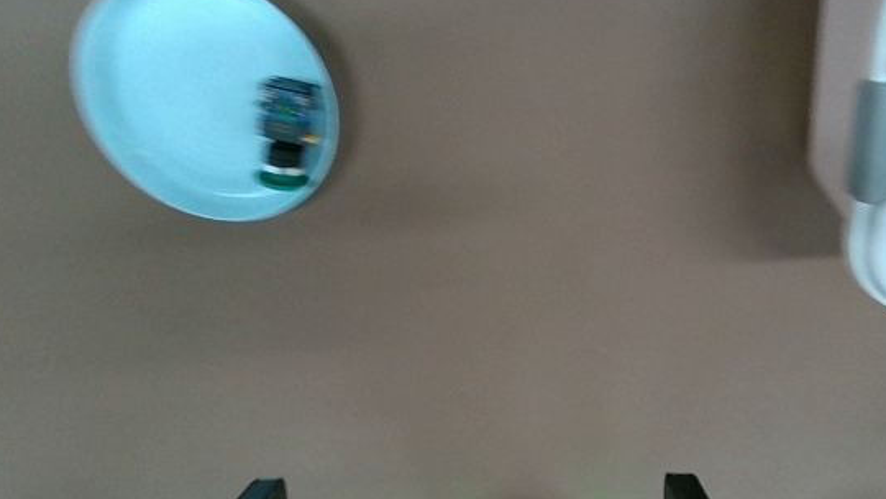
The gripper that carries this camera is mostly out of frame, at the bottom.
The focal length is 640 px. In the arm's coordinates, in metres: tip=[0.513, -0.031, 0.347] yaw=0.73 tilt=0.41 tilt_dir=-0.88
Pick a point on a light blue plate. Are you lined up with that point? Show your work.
Light blue plate: at (174, 46)
Going straight down, the gripper lands at: (512, 103)
Gap right in the image ≈ -0.244 m
Gap up in the image ≈ 0.047 m
Image right, in the arm's axes = (cos(yaw), sin(yaw)) = (cos(0.73), sin(0.73)) = (0.745, 0.667)
Image up, in the arm's axes = (-sin(yaw), cos(yaw)) = (-0.667, 0.745)
Move = gap right × image right + gap up × image up = -0.244 × (0.745, 0.667) + 0.047 × (-0.667, 0.745) = (-0.213, -0.128) m
New position = tip + move = (0.513, -0.031) + (-0.213, -0.128) = (0.300, -0.159) m
Length of the move = √((-0.213)² + (-0.128)²) = 0.249 m
Lined up (within 0.02 m)? 0.249 ≥ 0.02, so no
